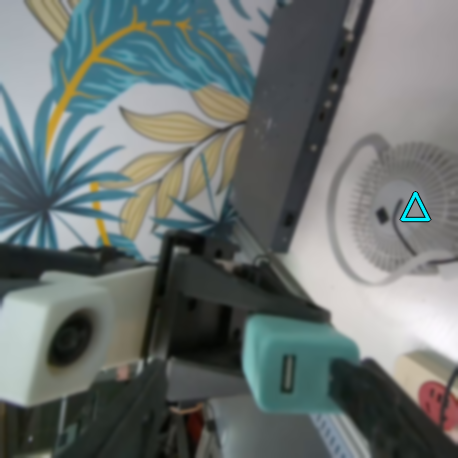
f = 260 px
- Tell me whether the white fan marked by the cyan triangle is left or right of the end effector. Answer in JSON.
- {"estimate": "right"}
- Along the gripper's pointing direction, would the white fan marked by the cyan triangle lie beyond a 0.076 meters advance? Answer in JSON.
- {"estimate": true}
